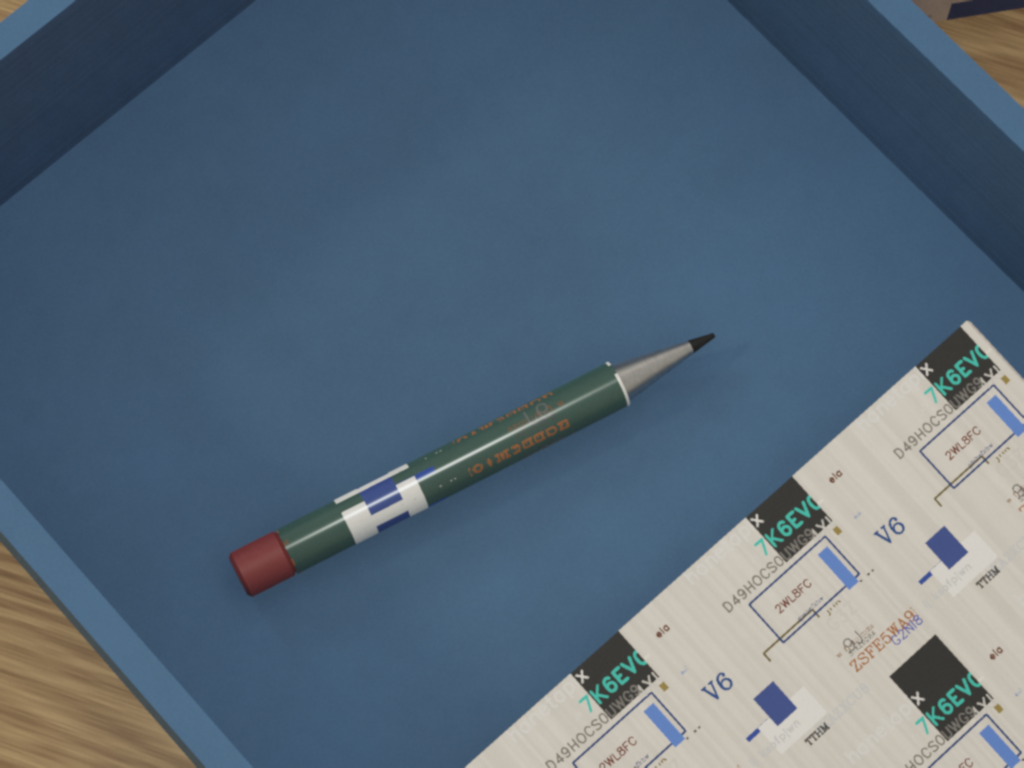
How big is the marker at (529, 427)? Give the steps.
True span ≈ 14.3 cm
Edge pixels: (238, 576), (713, 334)
Span in the image = √((713 − 238)² + (576 − 334)²) = 533 px
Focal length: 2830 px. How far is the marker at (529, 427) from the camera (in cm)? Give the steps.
Depth = focal length × true span ÷ span in the image = 2830 × 14.3 ÷ 533 = 75.9 cm
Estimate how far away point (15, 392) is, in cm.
76.7
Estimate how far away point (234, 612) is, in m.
0.748
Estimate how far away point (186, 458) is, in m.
0.761
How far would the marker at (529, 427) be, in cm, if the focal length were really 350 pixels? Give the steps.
Depth = focal length × true span ÷ span in the image = 350 × 14.3 ÷ 533 = 9.4 cm
